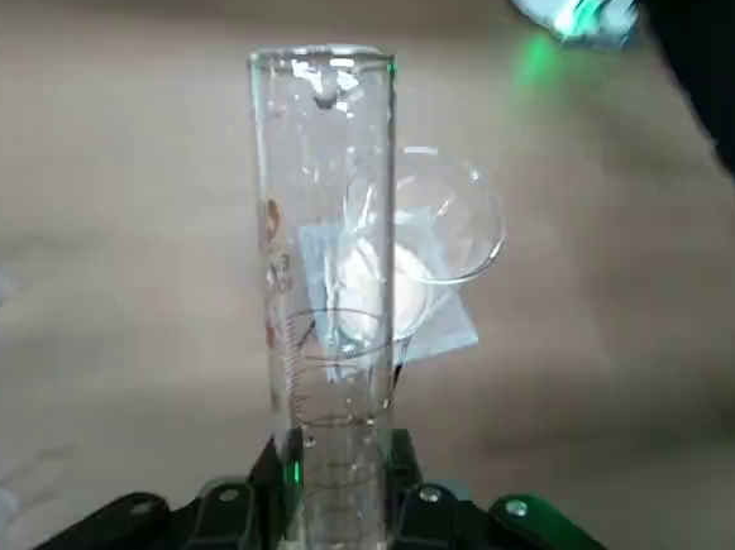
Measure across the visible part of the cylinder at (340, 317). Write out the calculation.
Actual size ≈ 3.1 cm
Edge pixels: (266, 317), (392, 317)
Size in the image = 392 - 266 = 126 px
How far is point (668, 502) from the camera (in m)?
0.516
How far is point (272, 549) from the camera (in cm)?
12.0
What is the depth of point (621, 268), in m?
0.628
